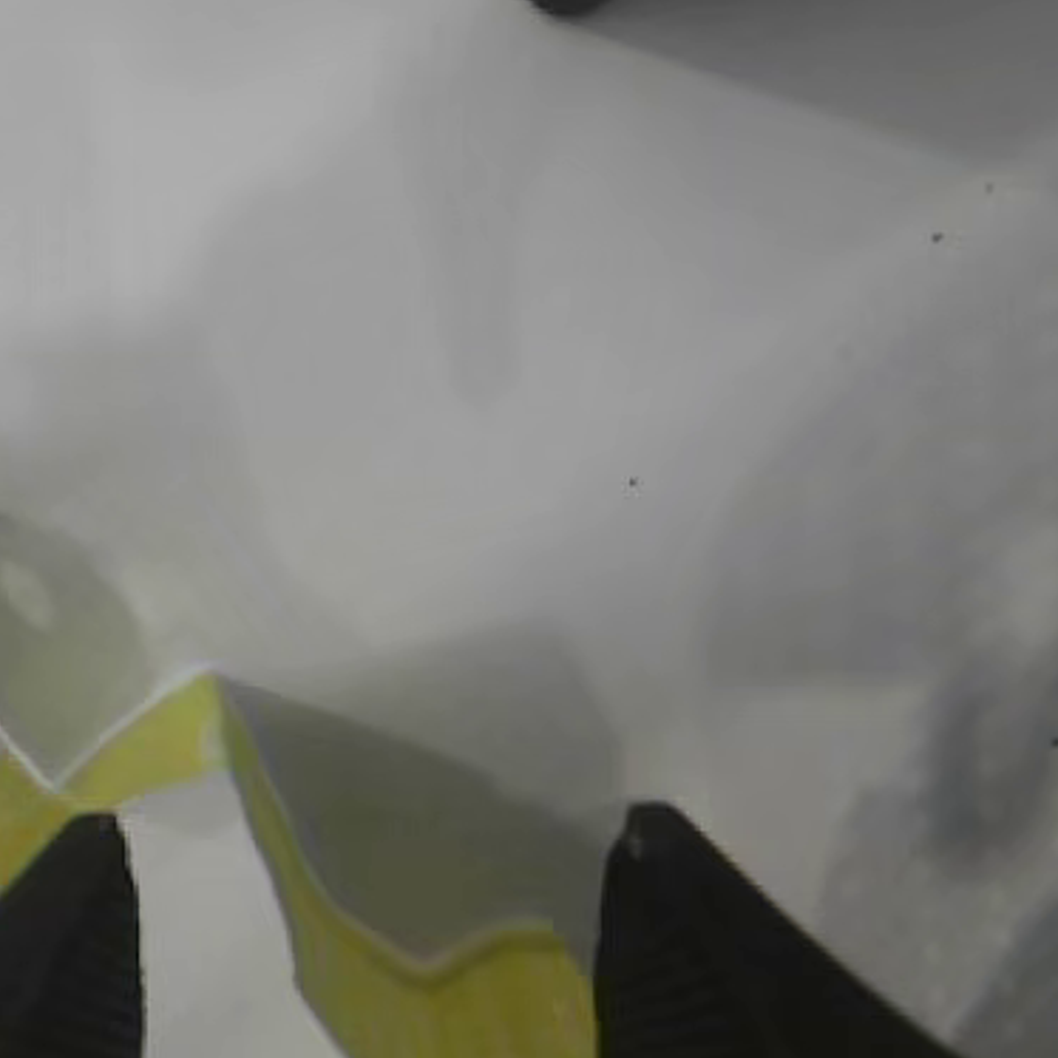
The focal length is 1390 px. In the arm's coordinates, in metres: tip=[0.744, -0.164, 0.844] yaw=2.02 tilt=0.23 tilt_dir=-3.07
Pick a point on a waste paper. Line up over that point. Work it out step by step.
Waste paper: pixel (174, 784)
Where the gripper would land: (322, 689)
Gap right in the image ≈ -0.017 m
Gap up in the image ≈ -0.011 m
Image right, in the arm's axes = (cos(yaw), sin(yaw)) = (cos(2.02), sin(2.02)) = (-0.434, 0.901)
Image up, in the arm's axes = (-sin(yaw), cos(yaw)) = (-0.901, -0.434)
Move = gap right * image right + gap up * image up = -0.017 * (-0.434, 0.901) + (-0.011) * (-0.901, -0.434) = (0.017, -0.011) m
New position = tip + move = (0.744, -0.164) + (0.017, -0.011) = (0.761, -0.175) m
Distance to move = sqrt(0.017^2 + (-0.011)^2) = 0.02025 m
Already lined up (within 0.02 m)? 0.02025 >= 0.02, so no
